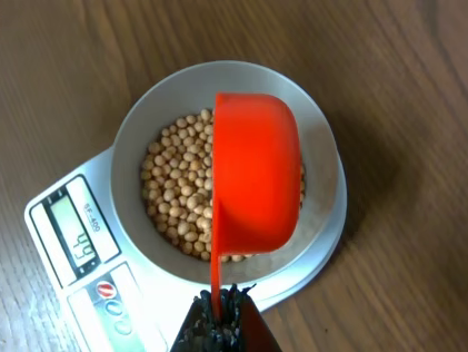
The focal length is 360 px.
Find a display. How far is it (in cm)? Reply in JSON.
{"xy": [76, 238], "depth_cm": 26.4}
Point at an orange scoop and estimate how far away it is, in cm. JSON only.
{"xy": [256, 140], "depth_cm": 11.6}
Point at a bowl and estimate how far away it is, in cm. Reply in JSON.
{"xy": [185, 93], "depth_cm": 20.8}
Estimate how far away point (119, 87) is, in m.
0.296
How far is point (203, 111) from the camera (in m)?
0.225
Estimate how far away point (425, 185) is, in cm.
25.0
